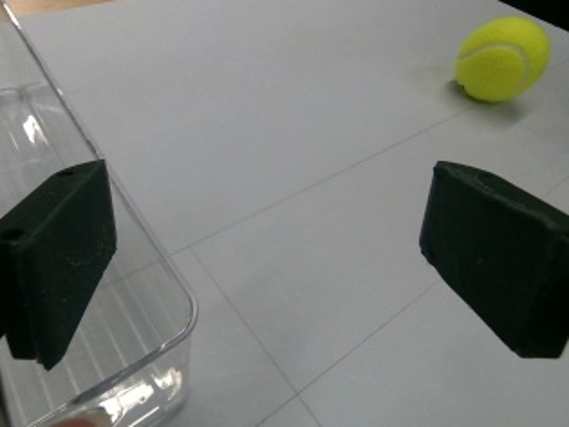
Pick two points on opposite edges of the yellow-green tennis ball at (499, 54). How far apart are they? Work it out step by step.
True size ≈ 6.2 cm
Edges: (475, 30), (529, 85)
Size in pixels = √((529 − 475)² + (85 − 30)²) = 77 px
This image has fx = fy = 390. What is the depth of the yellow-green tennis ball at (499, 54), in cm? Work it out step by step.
Depth = focal length × true size / size in pixels = 390 × 6.2 / 77 = 31.4 cm
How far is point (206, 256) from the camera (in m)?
0.208
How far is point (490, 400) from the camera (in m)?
0.177
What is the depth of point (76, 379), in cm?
15.9
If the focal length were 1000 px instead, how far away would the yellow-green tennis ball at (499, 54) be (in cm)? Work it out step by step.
Depth = focal length × true size / size in pixels = 1000 × 6.2 / 77 = 80.5 cm
